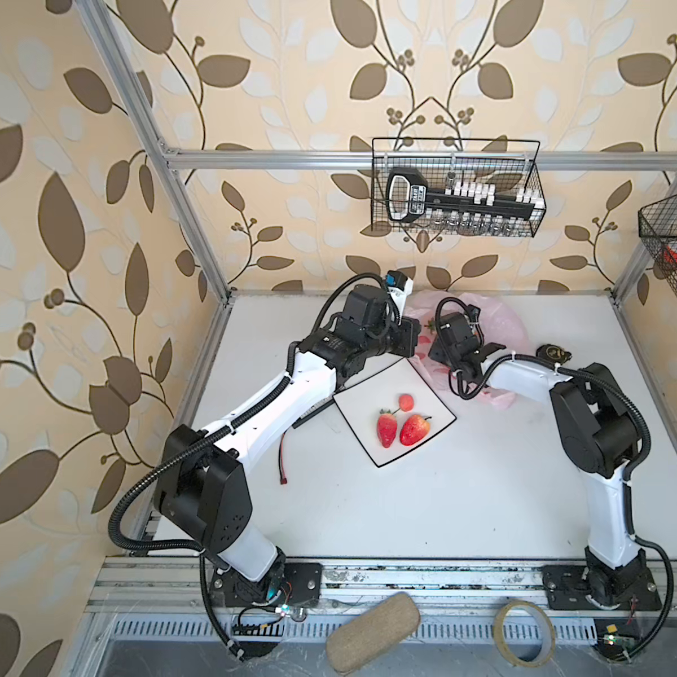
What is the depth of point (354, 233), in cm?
111.3
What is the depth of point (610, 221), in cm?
107.8
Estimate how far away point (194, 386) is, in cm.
109.2
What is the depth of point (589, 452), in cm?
54.2
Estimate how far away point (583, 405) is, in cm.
55.7
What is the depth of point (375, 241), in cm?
112.9
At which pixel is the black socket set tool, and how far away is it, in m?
(409, 194), 0.856 m
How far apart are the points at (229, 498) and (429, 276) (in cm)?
90.6
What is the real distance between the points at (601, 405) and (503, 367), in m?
0.158
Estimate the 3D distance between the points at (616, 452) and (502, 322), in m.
0.413
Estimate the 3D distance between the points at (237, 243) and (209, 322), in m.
0.262
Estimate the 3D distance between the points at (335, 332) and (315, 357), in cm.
7.9
